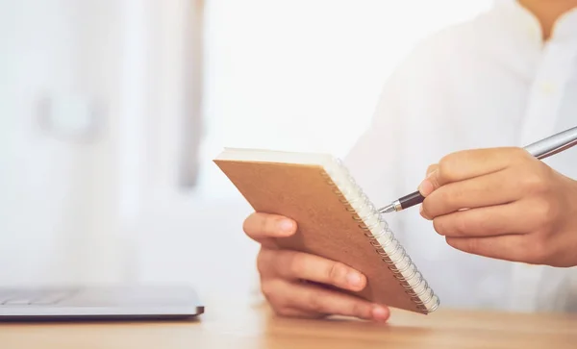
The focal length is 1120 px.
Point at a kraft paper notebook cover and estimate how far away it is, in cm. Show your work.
Location: (330, 219)
Endpoints: (228, 148), (438, 306)
Size in pixels = √((438 − 228)² + (306 − 148)²) = 263 px
True size ≈ 17.0 cm
Depth = focal length × true size ÷ size in pixels = 1120 × 17.0 ÷ 263 = 72.4 cm
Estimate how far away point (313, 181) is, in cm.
69.1
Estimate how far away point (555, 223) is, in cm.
73.7
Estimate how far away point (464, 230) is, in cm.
73.3
